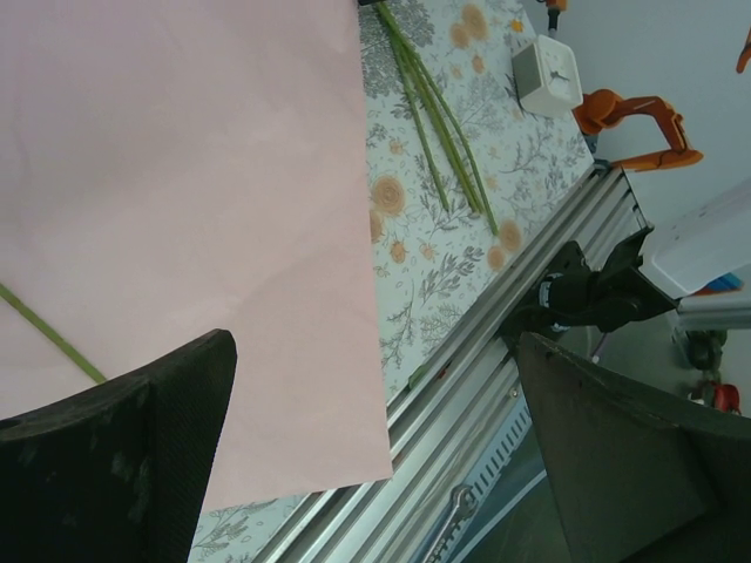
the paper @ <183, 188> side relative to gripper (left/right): left
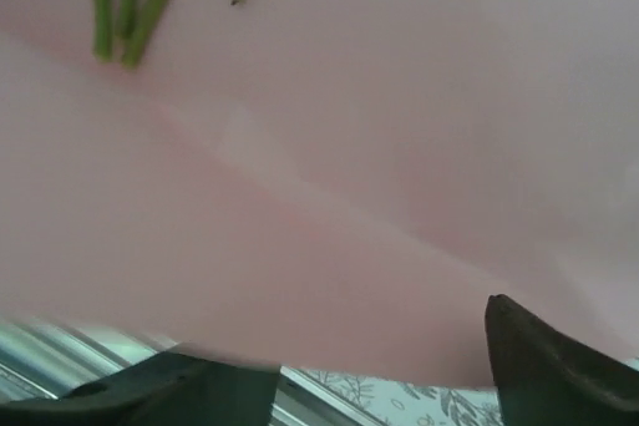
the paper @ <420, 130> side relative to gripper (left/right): right
